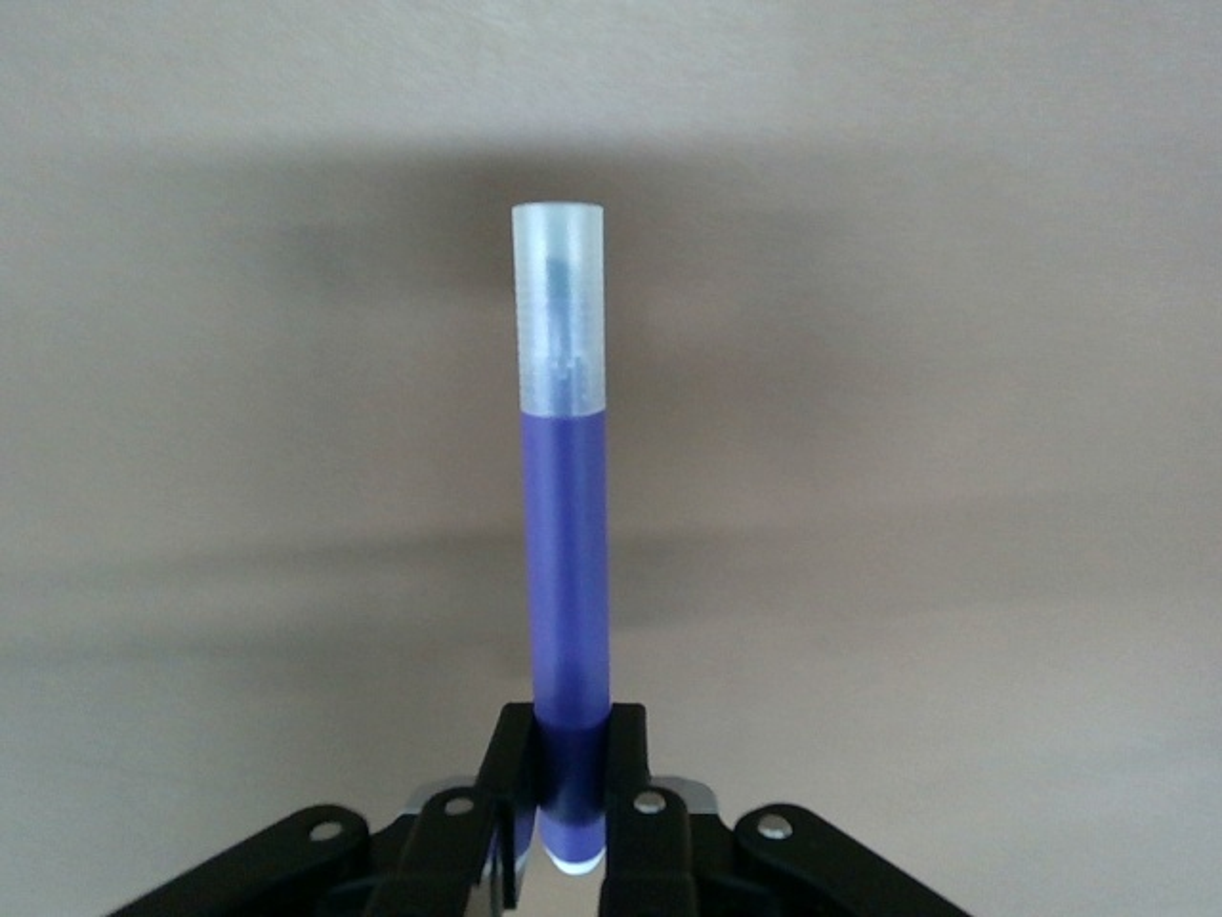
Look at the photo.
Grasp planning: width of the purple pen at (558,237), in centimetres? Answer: roughly 1.5 cm
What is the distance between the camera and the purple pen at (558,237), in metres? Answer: roughly 0.121 m
